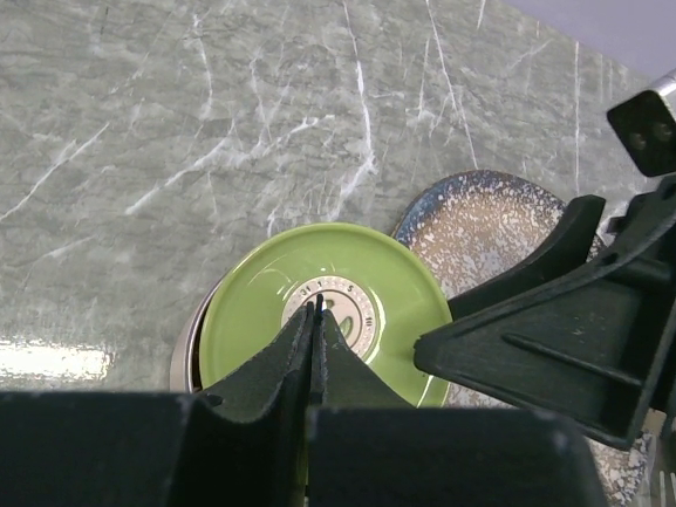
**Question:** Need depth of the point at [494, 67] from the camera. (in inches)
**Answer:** around 18.5 in

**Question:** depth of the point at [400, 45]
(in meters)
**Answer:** around 0.412 m

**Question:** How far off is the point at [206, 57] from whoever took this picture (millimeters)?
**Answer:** around 313 mm

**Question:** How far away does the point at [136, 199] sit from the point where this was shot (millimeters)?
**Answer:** around 260 mm

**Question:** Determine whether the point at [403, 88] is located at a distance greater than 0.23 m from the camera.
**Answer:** yep

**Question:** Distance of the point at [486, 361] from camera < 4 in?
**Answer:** nope

